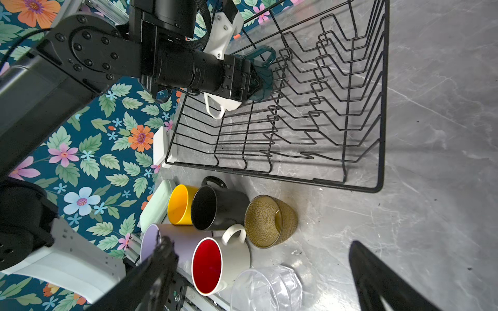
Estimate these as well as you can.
Best lateral move for the gripper to clear the white ceramic mug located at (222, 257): right.
Left/right direction to push the white ceramic mug to the dish rack located at (308, 135): right.
The vertical direction in the image that takes the gripper away from the white ceramic mug is up.
